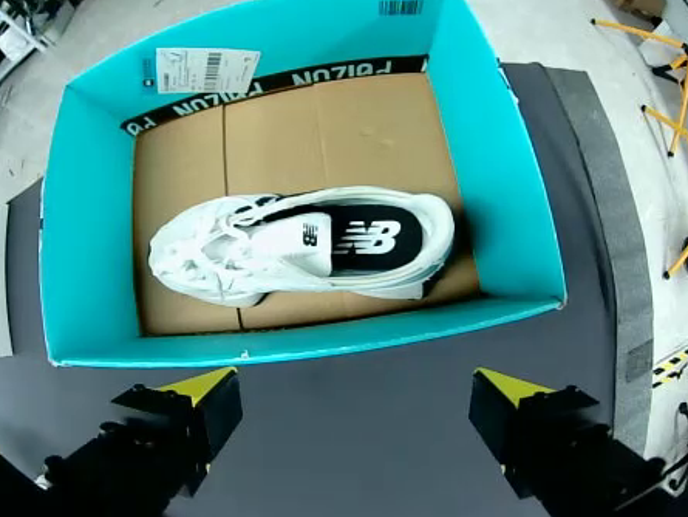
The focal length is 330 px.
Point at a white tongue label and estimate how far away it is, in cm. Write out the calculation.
Position in the image: (297, 239)
Opposite edges: (252, 247), (330, 244)
Apparent span = √((330 − 252)² + (247 − 244)²) = 78 px
Real span ≈ 6.2 cm
Depth = focal length × real span ÷ apparent span = 330 × 6.2 ÷ 78 = 26.2 cm
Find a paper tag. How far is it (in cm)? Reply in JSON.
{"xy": [184, 68], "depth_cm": 26.2}
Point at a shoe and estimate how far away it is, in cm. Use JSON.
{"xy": [373, 242], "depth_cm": 28.3}
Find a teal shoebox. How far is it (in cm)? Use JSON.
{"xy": [314, 33], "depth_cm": 26.0}
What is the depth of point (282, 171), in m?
0.341
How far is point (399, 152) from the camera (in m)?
0.340
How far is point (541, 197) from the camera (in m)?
0.181
